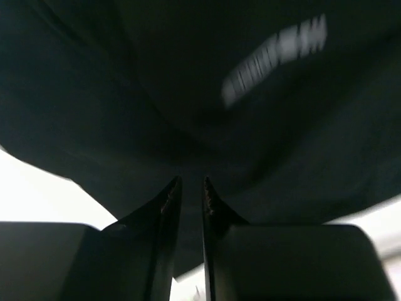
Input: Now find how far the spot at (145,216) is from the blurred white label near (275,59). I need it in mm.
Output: Approximately 110mm.
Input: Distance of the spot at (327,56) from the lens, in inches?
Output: It's about 5.6in away.
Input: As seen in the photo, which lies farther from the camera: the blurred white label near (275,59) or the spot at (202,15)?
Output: The blurred white label near (275,59) is further away.
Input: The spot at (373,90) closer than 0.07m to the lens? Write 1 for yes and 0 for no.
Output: 0
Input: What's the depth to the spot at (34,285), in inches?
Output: Maybe 1.1in.
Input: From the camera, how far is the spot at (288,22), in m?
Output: Depth: 0.125m.
